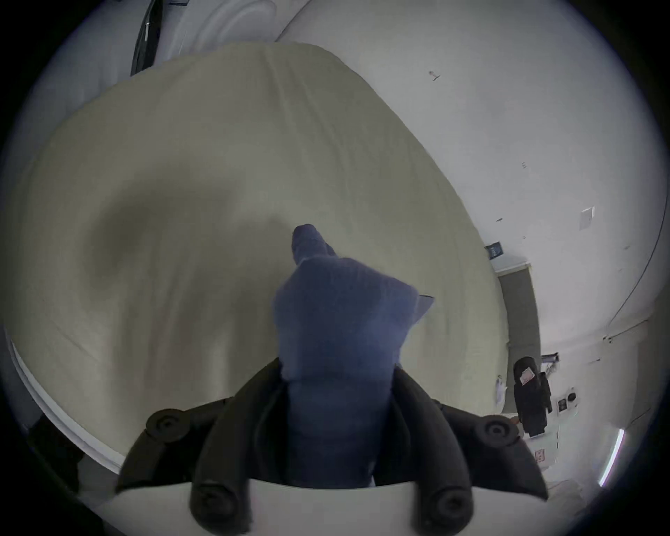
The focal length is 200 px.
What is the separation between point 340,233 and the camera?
224 mm

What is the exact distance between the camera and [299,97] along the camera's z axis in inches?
9.66

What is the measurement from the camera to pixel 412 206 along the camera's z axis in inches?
15.20

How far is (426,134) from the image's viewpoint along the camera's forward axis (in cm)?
74.4

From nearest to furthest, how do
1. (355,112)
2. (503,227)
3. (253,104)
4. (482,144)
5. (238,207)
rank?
(238,207) → (253,104) → (355,112) → (482,144) → (503,227)

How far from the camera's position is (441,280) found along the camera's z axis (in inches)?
15.27

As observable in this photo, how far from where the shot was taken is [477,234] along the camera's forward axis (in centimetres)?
103.7

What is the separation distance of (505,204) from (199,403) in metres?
1.476

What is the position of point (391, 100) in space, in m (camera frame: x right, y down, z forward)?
(0.248, -0.756, 0.650)

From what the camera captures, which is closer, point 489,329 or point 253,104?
point 253,104

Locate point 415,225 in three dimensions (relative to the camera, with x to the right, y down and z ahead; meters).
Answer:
(0.157, -0.086, 0.364)

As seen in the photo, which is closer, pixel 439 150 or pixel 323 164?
pixel 323 164

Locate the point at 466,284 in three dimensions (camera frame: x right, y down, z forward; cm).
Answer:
(40.2, 4.9, 52.6)

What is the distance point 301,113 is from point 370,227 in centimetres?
20.8

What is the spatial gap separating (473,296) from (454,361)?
0.999 feet

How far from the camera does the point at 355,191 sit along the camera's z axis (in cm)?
26.6

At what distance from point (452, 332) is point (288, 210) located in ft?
1.361

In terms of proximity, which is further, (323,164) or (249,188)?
(323,164)

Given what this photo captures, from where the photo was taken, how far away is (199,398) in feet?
0.330

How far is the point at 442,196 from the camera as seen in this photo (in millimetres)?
629

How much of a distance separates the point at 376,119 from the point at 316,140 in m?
0.338

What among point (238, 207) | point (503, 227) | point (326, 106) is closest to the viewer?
point (238, 207)

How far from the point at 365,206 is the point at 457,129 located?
872 mm
